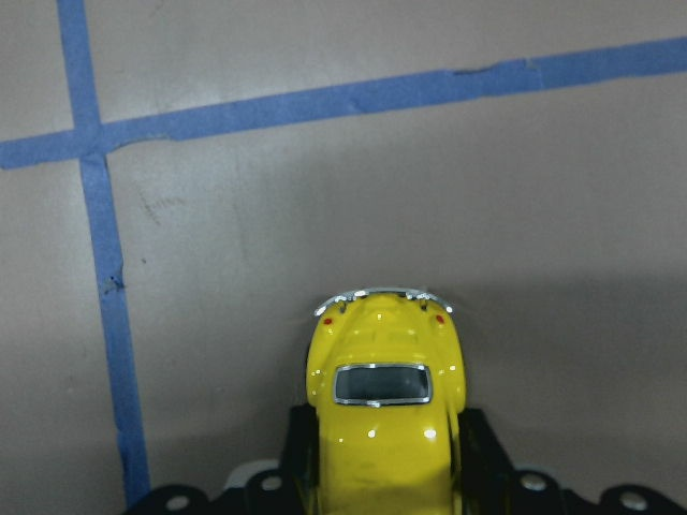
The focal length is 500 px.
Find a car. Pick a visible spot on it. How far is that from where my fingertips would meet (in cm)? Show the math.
Where the fingertips would meet: pixel (384, 437), depth ~ 16.0 cm
Car: pixel (385, 396), depth ~ 13.5 cm
Forward = object depth - fingertip depth = 13.5 - 16.0 = -2.5 cm
Right of the fingertips ~ -0.2 cm
Down from the fingertips ~ -2.0 cm
Total distance = sqrt(forward**2 + right**2 + down**2) = sqrt((-2.5)**2 + (-0.2)**2 + (-2.0)**2) = 3.2 cm
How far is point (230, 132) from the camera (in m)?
0.16
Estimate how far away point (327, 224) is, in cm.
16.1
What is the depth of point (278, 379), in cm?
16.6
